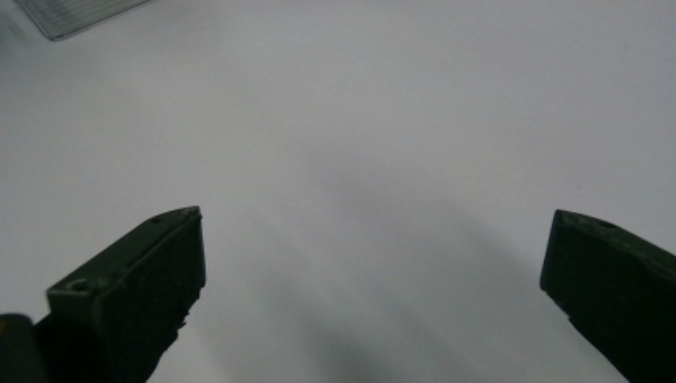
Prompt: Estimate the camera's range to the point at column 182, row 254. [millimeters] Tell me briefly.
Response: Close to 78 millimeters.

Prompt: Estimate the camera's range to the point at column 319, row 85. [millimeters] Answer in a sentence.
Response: It's 222 millimeters away.

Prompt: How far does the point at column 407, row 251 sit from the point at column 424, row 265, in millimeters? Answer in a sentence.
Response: The distance is about 10 millimeters.

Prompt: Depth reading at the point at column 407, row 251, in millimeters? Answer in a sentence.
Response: It's 152 millimeters away.

